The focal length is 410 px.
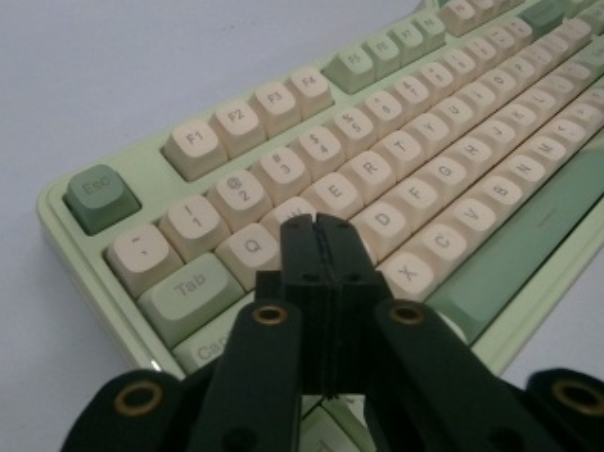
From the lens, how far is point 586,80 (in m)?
0.216

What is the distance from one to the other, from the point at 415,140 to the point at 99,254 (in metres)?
0.129

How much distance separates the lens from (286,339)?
0.064 metres

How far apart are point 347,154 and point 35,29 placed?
0.699ft

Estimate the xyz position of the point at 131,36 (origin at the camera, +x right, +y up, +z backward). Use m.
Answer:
(-0.104, 0.115, -0.242)

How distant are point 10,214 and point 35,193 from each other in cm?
1.3

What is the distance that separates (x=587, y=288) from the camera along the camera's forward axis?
0.580 feet

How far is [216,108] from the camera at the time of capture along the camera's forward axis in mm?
161

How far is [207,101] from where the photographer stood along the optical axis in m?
0.216

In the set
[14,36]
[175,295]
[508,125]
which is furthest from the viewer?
[14,36]

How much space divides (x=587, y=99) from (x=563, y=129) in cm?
3.3

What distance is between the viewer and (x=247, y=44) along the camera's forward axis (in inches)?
9.90

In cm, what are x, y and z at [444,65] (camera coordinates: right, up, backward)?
(6.8, 7.7, -20.2)

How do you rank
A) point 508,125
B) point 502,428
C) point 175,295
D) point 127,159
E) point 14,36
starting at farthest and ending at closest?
point 14,36 > point 508,125 > point 127,159 > point 175,295 > point 502,428

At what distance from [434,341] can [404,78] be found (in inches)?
5.92

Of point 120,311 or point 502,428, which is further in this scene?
point 120,311

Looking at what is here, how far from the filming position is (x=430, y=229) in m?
0.147

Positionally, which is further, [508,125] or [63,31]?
[63,31]

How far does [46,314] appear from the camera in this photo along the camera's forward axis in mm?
139

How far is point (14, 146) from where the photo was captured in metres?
0.182

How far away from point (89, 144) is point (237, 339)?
165mm

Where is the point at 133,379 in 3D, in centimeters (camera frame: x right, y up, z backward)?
(-2.5, -2.3, -5.9)

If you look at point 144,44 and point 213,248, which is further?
point 144,44
